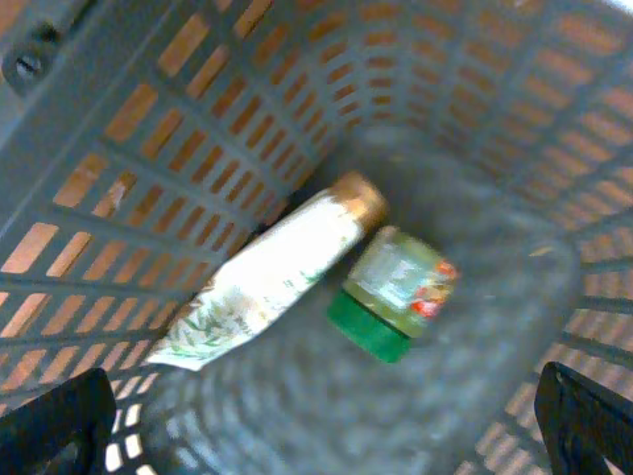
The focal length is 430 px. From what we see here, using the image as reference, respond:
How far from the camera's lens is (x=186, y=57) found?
0.186 metres

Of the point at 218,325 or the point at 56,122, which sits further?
the point at 218,325

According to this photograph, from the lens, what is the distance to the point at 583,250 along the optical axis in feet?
1.022

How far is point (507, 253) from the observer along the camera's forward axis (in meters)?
0.340

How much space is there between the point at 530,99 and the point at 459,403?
0.232 meters

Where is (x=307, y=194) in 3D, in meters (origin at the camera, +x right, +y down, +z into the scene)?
(-0.007, -0.037, 0.368)

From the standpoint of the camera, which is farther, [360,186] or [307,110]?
[360,186]

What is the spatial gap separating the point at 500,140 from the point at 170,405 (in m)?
0.341

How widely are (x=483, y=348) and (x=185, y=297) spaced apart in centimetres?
23.5

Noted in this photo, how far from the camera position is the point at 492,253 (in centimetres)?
34.2

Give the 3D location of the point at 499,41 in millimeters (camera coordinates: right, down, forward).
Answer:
(89, -95, 205)

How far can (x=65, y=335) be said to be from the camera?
0.240m

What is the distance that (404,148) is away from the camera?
1.191 ft

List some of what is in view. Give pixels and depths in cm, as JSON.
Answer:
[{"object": "green-capped jar", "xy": [393, 290], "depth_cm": 28.9}, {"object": "white bottle", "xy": [288, 269], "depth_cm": 33.0}]

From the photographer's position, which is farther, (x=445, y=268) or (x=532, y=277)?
(x=532, y=277)

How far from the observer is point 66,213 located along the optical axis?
188 millimetres

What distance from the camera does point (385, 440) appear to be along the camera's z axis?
13.39 inches
